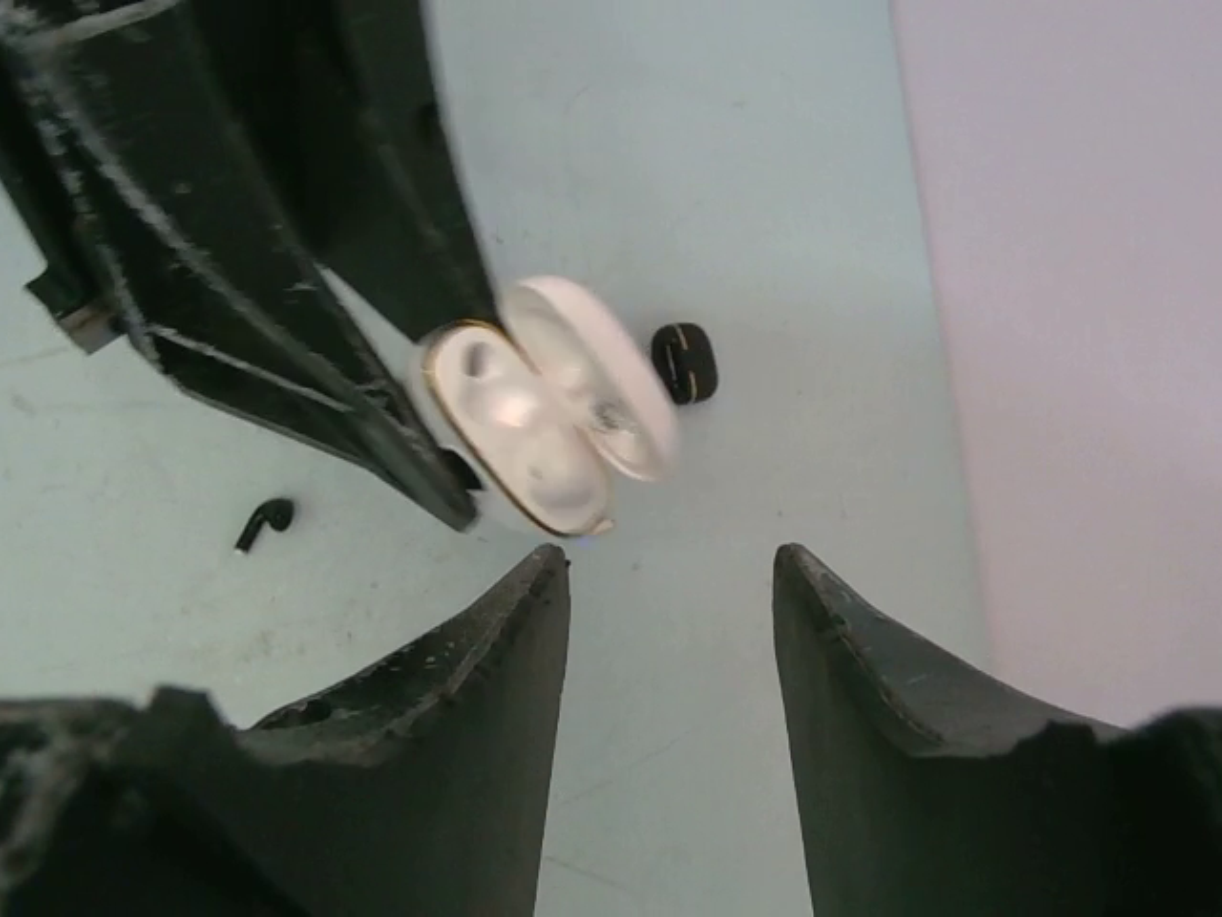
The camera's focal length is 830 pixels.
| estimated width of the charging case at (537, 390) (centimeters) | 4.3 |
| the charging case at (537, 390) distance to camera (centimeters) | 18.0 |
